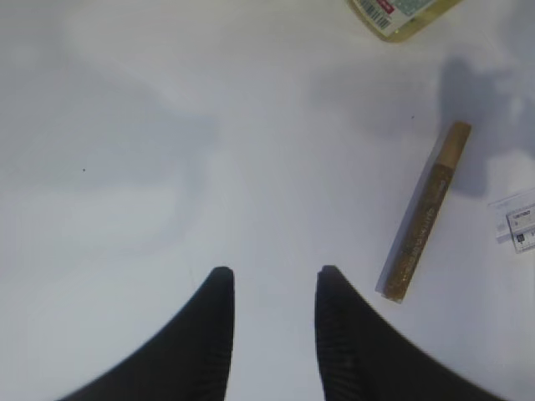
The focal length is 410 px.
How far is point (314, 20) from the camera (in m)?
0.276
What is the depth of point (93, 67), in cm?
26.5
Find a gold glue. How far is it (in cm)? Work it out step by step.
Location: (425, 210)
Edges: (390, 299), (463, 122)
Span in the image = sqrt((463 - 390)**2 + (299 - 122)**2) = 191 px
True span ~ 13.0 cm
Depth = focal length * true span / span in the image = 410 * 13.0 / 191 = 27.9 cm
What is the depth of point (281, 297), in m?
0.283
